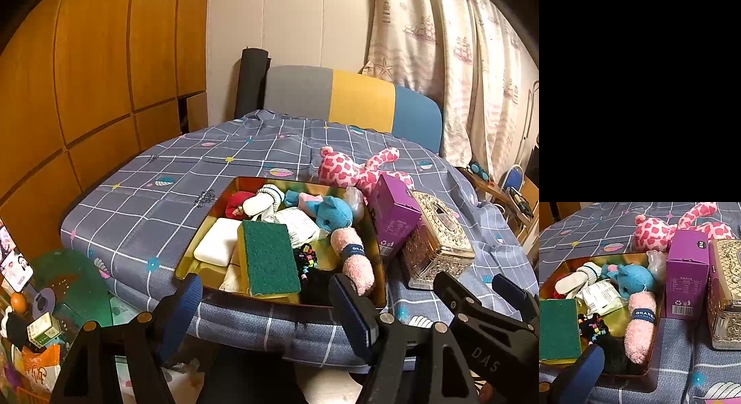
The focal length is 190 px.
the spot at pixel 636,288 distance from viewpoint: 33.7cm.
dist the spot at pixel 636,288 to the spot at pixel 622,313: 5.7cm.
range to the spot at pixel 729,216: 66.6cm.
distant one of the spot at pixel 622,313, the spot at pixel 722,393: The spot at pixel 622,313.
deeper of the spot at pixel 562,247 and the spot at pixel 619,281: The spot at pixel 562,247.
